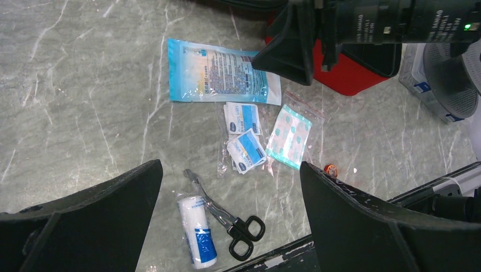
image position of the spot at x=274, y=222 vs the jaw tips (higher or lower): Lower
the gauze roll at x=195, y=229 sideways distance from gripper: Left: 5 cm
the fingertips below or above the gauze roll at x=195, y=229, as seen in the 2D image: Above
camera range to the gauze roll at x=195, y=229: 29 cm
